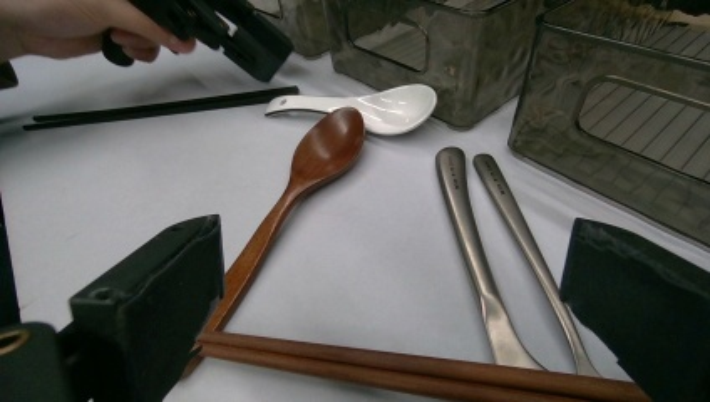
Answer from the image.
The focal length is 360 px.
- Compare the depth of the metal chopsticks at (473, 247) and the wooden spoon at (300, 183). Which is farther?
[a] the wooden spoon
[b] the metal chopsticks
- a
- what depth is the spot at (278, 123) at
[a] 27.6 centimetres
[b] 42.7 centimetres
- a
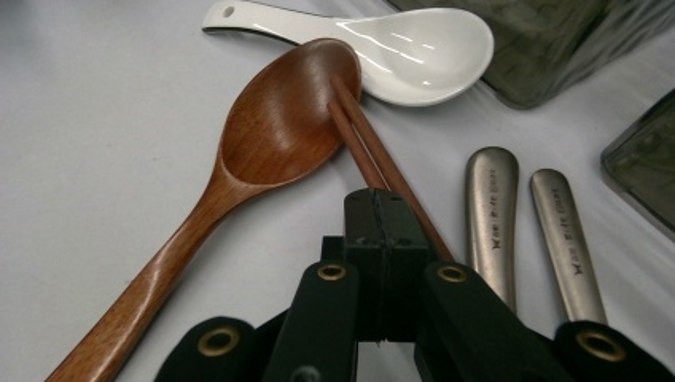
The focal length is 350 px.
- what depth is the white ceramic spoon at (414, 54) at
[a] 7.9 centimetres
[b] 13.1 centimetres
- b
